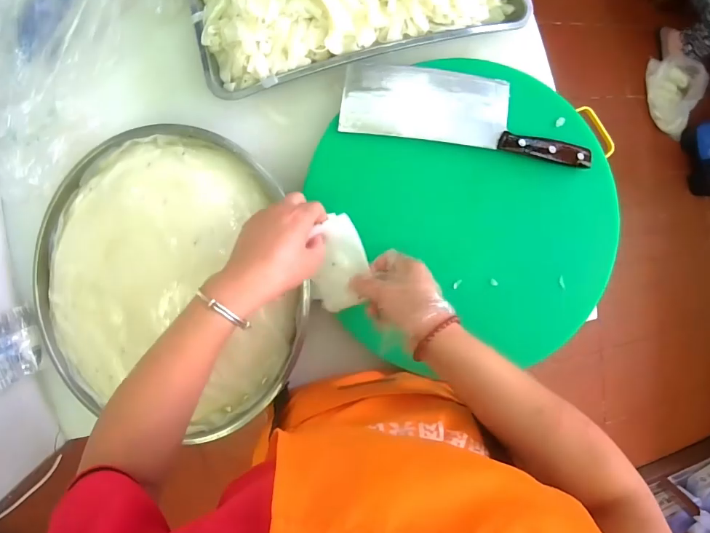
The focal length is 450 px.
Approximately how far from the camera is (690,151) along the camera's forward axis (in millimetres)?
1206

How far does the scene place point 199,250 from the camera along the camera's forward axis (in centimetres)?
53.8

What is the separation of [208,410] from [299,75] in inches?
17.65

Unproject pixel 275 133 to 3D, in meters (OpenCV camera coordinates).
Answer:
(-0.107, -0.177, 0.573)

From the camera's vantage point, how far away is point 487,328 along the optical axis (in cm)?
55.0

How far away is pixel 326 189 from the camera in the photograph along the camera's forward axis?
1.750 ft

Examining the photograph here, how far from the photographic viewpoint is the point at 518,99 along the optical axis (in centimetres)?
52.3

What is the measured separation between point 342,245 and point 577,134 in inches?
13.30

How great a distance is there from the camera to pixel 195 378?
0.371 meters

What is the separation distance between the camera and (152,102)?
0.562 m

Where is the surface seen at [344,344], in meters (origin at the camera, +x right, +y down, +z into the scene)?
(-0.015, 0.104, 0.587)

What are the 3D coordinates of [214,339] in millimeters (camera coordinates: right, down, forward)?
(-127, 63, 386)

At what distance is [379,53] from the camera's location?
1.715 feet

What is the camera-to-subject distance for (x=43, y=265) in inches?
21.40
